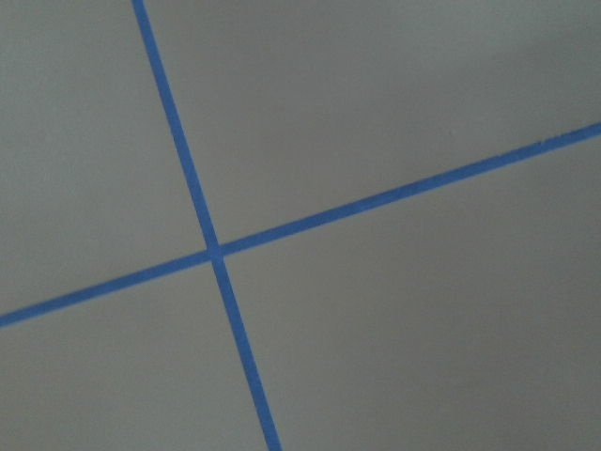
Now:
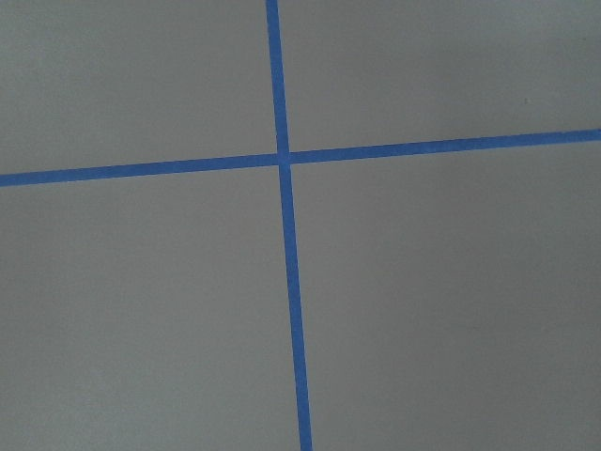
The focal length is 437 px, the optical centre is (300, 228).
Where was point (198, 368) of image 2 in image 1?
out of view
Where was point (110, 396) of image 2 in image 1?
out of view
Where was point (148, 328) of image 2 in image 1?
out of view
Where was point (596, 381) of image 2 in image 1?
out of view
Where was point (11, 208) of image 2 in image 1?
out of view
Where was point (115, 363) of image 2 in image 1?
out of view
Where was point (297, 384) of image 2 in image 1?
out of view
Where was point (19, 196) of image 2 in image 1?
out of view
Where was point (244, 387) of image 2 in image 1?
out of view
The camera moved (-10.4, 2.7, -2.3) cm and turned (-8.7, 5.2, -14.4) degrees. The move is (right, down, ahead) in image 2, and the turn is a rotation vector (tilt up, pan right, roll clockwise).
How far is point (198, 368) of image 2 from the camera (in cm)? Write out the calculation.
Same point in image 1: out of view, so can't triangulate
Depth by eye ~ 36.5 cm
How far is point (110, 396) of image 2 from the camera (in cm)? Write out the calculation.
Same point in image 1: out of view, so can't triangulate
Depth by eye ~ 36.6 cm
